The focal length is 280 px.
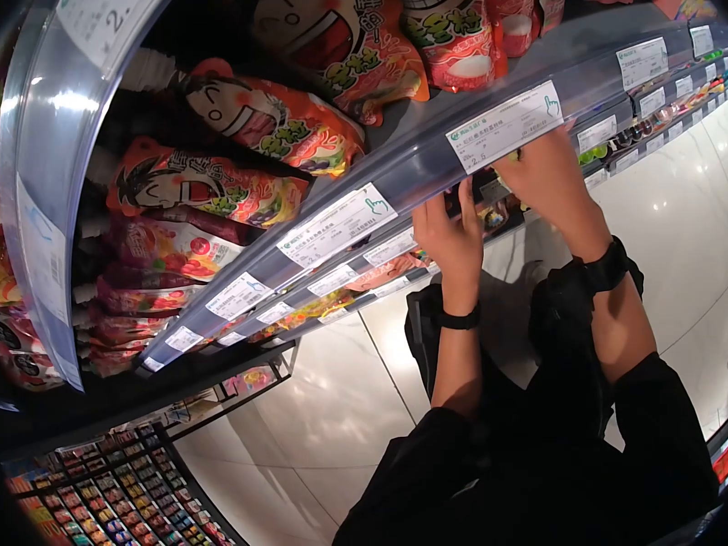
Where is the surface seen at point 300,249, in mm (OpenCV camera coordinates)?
(-55, -20, 239)

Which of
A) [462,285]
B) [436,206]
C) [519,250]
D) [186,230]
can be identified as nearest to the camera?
[186,230]

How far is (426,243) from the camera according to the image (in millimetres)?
315

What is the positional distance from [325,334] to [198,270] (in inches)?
32.12

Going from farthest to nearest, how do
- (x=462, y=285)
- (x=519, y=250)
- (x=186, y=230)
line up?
(x=519, y=250) > (x=462, y=285) > (x=186, y=230)

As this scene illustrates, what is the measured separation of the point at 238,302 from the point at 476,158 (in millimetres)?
276

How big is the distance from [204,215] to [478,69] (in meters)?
0.223

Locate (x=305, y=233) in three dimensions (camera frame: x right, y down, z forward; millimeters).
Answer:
(-48, -33, 226)

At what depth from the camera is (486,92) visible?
152 millimetres

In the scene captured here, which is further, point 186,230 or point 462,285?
point 462,285

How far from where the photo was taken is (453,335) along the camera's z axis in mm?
360

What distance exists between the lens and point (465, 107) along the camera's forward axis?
0.161 m

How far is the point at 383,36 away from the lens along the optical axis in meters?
0.104

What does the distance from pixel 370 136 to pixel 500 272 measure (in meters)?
0.693

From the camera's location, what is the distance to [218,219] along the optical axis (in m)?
0.209

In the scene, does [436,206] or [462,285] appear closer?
[436,206]

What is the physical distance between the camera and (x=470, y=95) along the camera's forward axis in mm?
157

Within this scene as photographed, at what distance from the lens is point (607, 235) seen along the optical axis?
0.191 meters

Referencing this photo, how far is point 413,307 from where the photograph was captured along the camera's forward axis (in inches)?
15.17

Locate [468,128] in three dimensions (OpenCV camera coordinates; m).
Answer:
(0.072, -0.100, 0.166)

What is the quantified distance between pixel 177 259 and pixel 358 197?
0.166 metres

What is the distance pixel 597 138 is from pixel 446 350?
16.77 inches

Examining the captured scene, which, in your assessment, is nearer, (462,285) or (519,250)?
(462,285)
